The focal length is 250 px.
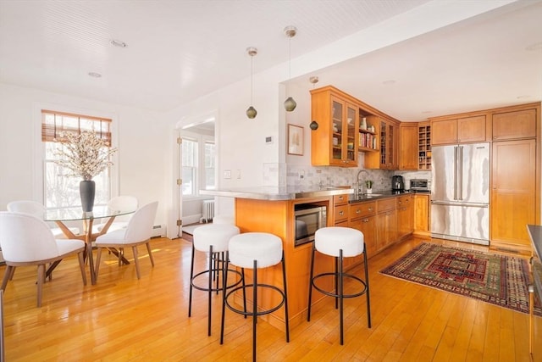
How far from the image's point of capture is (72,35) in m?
2.21

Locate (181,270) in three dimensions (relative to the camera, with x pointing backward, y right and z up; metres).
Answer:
(-3.17, -1.15, -1.15)

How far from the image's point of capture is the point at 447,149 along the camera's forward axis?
4.62m

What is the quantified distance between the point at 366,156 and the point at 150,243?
430 cm

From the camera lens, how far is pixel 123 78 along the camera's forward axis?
126 inches

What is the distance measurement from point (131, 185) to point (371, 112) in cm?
448

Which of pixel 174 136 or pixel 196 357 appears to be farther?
pixel 174 136

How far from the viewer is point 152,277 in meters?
2.94

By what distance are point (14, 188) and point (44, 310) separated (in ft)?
7.54

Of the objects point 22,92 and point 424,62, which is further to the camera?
point 22,92

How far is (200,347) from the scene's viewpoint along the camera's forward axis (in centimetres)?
174

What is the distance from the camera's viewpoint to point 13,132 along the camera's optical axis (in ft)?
11.3

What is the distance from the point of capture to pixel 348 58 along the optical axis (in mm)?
2270

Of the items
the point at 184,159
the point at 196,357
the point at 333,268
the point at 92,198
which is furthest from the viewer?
the point at 184,159

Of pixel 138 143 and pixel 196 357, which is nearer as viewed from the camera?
pixel 196 357

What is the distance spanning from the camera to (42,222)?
227cm

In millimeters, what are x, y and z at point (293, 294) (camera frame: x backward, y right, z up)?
(-1975, 181, -914)

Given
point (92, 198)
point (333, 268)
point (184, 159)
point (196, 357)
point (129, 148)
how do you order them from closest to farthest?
point (196, 357), point (333, 268), point (92, 198), point (129, 148), point (184, 159)

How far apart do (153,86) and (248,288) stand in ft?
9.90

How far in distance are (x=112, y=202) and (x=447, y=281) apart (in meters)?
4.69

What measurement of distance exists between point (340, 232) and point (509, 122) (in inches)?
170

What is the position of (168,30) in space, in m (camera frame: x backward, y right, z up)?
(-2.14, -0.90, 1.32)

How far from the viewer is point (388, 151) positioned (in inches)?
191
